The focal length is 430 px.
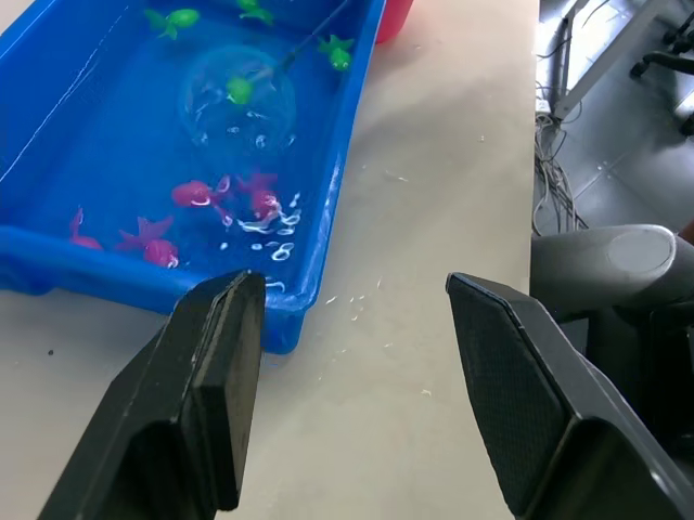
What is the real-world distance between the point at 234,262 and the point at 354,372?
95mm

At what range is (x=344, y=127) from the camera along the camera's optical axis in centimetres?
24.1

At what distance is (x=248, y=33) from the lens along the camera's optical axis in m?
0.341

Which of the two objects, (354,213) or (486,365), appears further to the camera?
(354,213)

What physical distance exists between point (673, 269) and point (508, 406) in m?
0.448

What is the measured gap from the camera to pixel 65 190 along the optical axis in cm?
25.2

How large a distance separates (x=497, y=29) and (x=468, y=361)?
50.0 centimetres

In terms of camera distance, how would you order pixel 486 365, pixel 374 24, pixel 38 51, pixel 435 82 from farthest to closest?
1. pixel 435 82
2. pixel 374 24
3. pixel 38 51
4. pixel 486 365

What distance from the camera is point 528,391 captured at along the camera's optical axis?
6.3 centimetres

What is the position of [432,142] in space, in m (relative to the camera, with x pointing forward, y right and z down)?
(0.361, 0.073, -0.100)

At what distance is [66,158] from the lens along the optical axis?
0.843 ft

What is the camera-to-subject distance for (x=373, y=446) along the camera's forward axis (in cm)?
23.1

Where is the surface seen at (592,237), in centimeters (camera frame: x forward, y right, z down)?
(44.9, 26.3, -2.4)

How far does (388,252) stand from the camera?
0.294 metres

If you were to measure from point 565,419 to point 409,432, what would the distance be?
0.647 ft

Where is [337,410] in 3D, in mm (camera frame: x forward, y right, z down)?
(237, -5, 84)

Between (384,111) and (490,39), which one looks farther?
(490,39)

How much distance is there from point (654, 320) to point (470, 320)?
42.6 cm

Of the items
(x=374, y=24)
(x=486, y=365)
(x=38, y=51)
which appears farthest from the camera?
(x=374, y=24)

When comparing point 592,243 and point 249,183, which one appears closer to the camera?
point 249,183

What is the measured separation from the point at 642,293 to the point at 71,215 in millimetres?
490

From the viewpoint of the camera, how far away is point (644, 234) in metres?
0.427

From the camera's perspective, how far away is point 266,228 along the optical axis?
0.264m
